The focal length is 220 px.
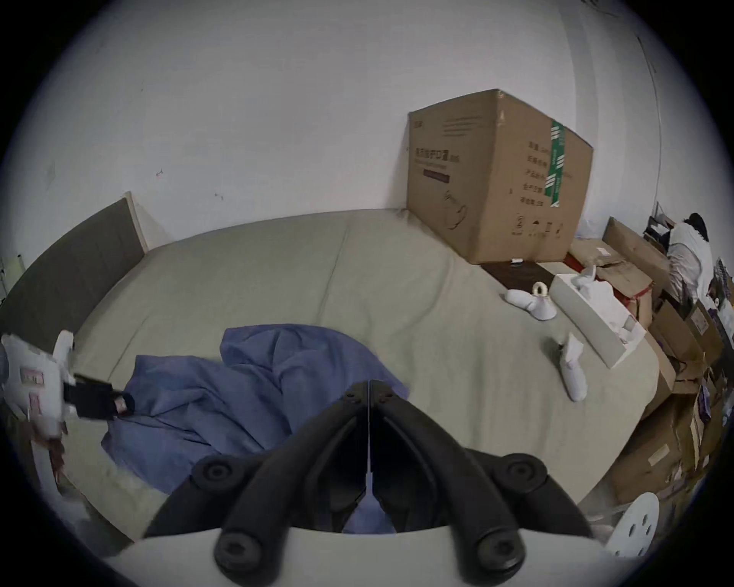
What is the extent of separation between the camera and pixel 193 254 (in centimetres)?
66.1

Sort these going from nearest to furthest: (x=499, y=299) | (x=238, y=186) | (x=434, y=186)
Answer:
(x=499, y=299) → (x=434, y=186) → (x=238, y=186)

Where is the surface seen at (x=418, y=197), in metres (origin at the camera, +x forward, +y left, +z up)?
(0.875, -0.227, 0.423)

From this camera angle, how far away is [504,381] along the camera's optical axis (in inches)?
10.89

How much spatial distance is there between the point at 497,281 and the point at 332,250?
464mm

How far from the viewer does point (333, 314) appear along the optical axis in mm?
401

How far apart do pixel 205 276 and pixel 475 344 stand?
0.702m

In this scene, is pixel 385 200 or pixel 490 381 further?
pixel 385 200

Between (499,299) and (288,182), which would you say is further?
(288,182)

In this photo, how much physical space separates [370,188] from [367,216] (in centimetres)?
18.8

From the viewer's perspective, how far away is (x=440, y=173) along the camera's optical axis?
65.9cm

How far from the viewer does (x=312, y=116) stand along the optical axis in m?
0.705

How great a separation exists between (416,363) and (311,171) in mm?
912

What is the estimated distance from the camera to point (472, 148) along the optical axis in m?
0.458

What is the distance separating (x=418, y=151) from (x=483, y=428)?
38.08 inches

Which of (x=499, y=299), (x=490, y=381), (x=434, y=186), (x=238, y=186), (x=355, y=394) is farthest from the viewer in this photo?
(x=238, y=186)

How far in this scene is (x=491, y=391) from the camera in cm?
26.6

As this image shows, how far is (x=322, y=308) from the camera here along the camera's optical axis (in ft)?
1.358

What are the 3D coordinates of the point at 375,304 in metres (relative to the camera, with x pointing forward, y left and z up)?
(0.427, -0.018, -0.020)

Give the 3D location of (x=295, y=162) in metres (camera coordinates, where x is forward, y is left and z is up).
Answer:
(0.817, 0.316, 0.584)

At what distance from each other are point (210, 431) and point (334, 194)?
98.7 cm

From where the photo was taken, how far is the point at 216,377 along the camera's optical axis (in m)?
0.264
